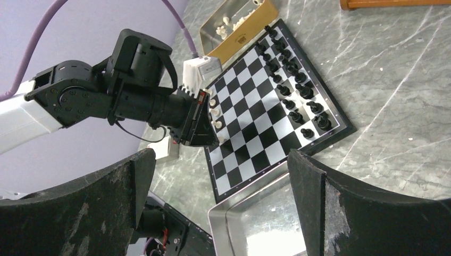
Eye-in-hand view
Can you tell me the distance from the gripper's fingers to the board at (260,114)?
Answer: 297 millimeters
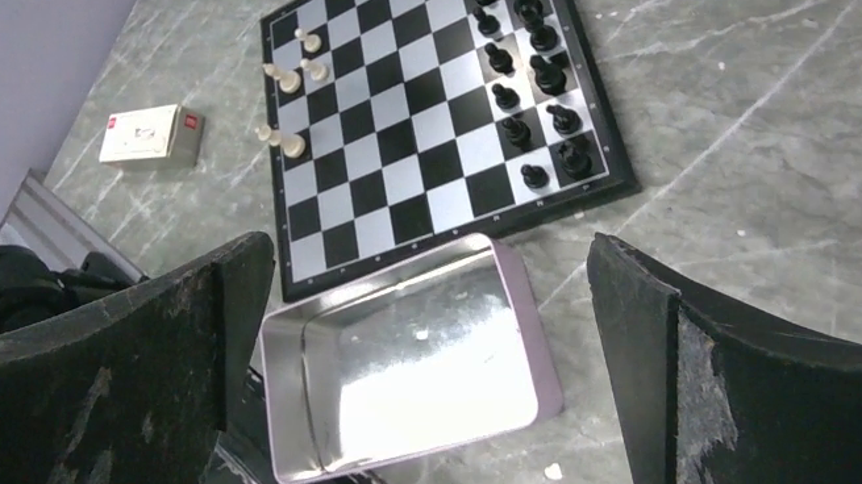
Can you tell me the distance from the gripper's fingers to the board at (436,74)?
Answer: 307 millimeters
